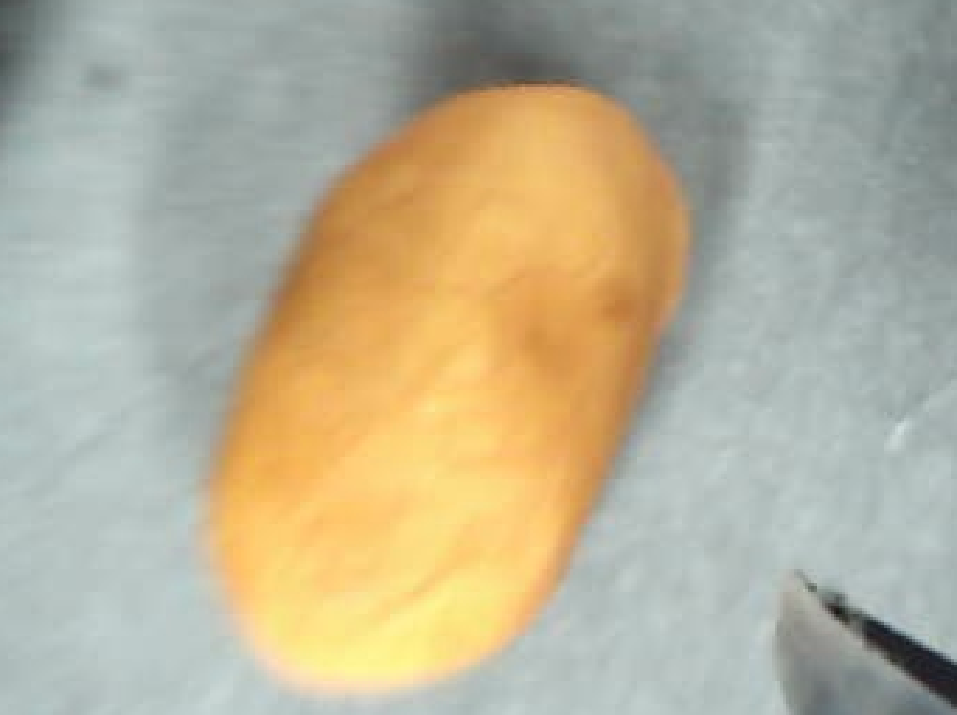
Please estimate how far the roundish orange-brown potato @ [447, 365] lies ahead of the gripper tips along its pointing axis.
About 1.4 in
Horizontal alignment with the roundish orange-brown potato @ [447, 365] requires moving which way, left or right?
Right
